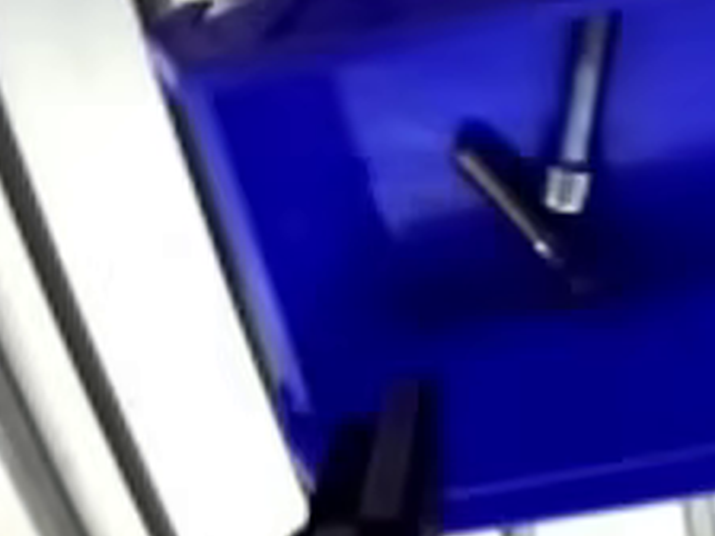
Input: what's the real distance the point at (27, 311) to the point at (138, 84)
Report lengths in centimetres. Use a full sentence.
Output: The vector from the point at (27, 311) to the point at (138, 84) has a length of 7.3 cm.
Input: So how far is the point at (422, 531) from the point at (633, 164), in centimetres? Use a full sentence.
Output: The vector from the point at (422, 531) to the point at (633, 164) has a length of 15.8 cm.
Input: Which is the closer of the two, the point at (633, 164) or the point at (27, 311)? Use a full sentence.
Output: For the point at (633, 164) versus the point at (27, 311), closer to the camera is the point at (633, 164).
Input: Need depth of the point at (138, 84) from the camera. Report lengths in centimetres. Use a full sentence.
Output: The z-distance from the camera to the point at (138, 84) is 28.3 cm.
Input: Compare the depth of the point at (422, 531) and the point at (39, 151). Which is farther? Use a full sentence.
Output: As for the point at (422, 531) and the point at (39, 151), the farther away is the point at (39, 151).
